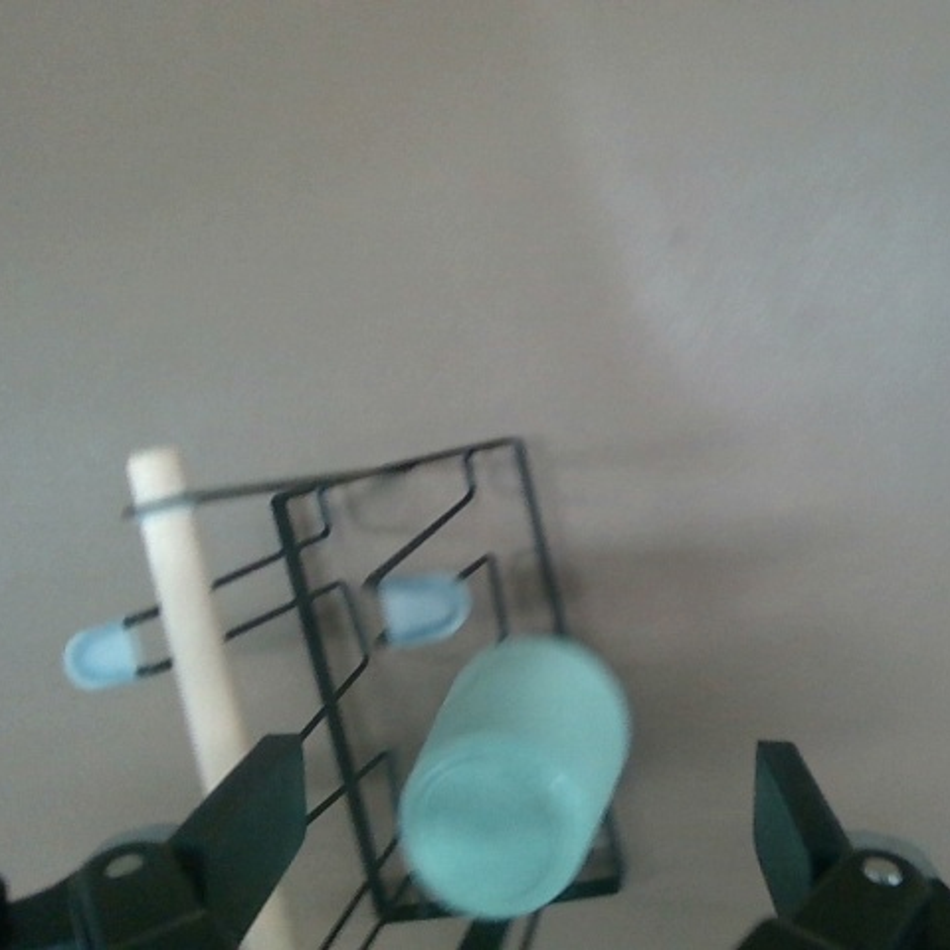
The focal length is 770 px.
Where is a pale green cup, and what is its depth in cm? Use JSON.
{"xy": [513, 778], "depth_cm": 21.9}
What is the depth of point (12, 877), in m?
0.433
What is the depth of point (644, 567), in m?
0.364
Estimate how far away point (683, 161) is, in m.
0.347
